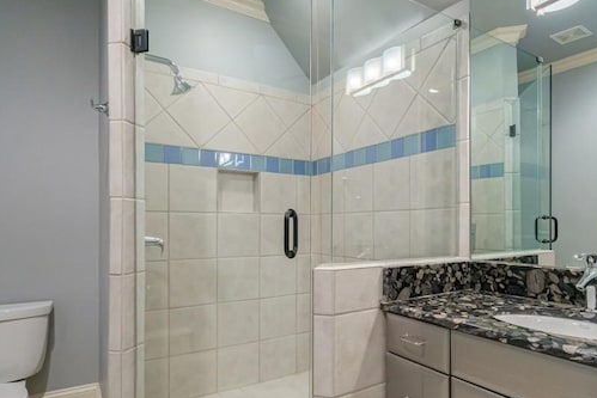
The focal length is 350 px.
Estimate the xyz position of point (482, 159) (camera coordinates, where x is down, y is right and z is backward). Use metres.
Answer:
(-0.19, 0.87, -1.58)

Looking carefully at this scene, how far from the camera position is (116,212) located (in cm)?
144

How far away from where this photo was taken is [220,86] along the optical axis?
2248mm

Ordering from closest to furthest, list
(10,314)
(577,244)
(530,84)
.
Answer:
(577,244) → (530,84) → (10,314)

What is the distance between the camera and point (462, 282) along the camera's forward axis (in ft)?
4.92

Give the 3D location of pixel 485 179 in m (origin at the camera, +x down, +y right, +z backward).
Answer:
(-0.09, 0.88, -1.58)

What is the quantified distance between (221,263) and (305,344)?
0.72 metres

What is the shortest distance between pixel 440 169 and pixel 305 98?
0.88 meters

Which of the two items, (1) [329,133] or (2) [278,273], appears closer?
(1) [329,133]

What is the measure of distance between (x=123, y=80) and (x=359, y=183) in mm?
1162

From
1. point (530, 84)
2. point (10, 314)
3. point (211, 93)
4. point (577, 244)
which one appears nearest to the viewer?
point (577, 244)

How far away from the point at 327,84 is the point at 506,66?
32.0 inches

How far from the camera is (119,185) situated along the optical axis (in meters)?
1.45

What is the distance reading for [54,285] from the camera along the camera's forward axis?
6.50ft

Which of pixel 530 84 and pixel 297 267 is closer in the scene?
pixel 530 84

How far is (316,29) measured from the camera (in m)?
1.69

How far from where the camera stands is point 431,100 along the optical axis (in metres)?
1.71

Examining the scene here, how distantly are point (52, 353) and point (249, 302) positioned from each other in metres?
1.09

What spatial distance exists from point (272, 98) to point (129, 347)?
1624mm

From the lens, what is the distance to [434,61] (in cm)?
172

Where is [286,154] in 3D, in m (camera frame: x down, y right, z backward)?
(-0.29, -0.07, -2.31)

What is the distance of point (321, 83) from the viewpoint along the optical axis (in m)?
1.70

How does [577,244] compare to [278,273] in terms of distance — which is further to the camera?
[278,273]
